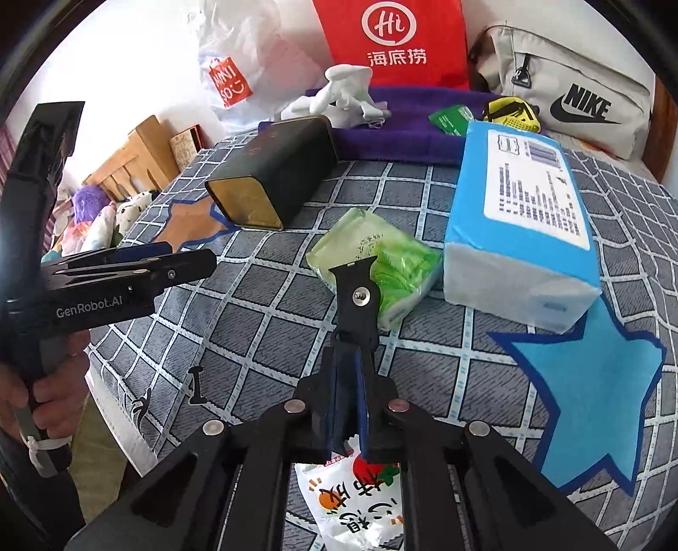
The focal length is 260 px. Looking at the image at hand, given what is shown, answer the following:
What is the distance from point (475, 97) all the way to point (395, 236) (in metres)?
0.33

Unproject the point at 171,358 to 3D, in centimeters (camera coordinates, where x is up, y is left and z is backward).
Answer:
(-5.7, 14.1, -17.3)

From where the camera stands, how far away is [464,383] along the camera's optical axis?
0.12m

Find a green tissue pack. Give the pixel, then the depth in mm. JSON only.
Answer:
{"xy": [372, 263], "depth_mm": 151}

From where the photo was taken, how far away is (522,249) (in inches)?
3.87

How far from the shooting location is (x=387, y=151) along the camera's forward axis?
0.785 feet

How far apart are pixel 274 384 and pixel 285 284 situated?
0.244ft

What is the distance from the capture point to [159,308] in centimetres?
20.9

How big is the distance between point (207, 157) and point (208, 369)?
419mm

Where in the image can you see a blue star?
(593,381)

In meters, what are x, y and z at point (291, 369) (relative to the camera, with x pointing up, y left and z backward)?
(-0.049, 0.032, -0.150)

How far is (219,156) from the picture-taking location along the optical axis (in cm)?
38.5

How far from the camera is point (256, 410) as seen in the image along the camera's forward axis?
0.460 feet

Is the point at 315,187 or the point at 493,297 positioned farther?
the point at 315,187

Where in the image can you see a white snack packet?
[352, 500]

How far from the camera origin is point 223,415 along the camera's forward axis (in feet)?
0.46

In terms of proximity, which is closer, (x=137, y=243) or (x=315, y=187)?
(x=315, y=187)

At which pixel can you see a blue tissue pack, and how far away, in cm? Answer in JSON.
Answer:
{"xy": [522, 211], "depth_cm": 10.7}

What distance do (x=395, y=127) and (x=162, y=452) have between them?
418 mm

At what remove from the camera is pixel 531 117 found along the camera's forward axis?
0.636 feet

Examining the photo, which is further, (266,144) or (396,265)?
(266,144)
